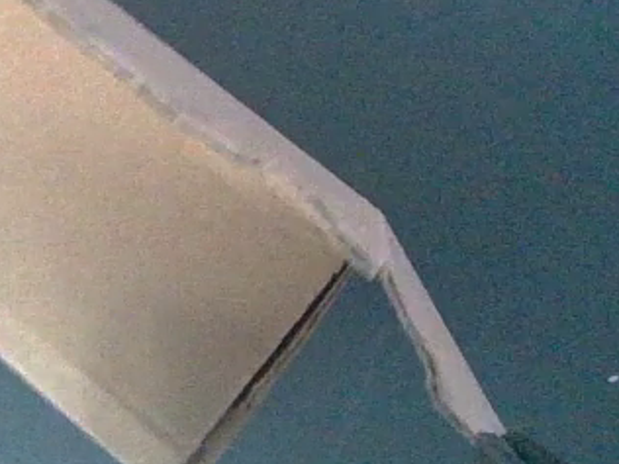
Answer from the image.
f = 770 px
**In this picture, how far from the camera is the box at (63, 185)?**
138 mm.

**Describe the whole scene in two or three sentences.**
A tan and pale cardboard object, which looks like a box with a flap sticking out, lies on a plain blue-green surface. The picture is grainy, and a small dark item touches the end of the flap near the bottom edge. A tiny white speck is visible at the right.

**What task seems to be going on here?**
Handling or folding a cardboard box

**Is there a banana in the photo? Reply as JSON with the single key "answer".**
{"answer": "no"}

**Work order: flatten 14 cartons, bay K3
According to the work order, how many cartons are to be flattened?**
14 cartons

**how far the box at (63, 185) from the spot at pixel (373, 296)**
214 mm.

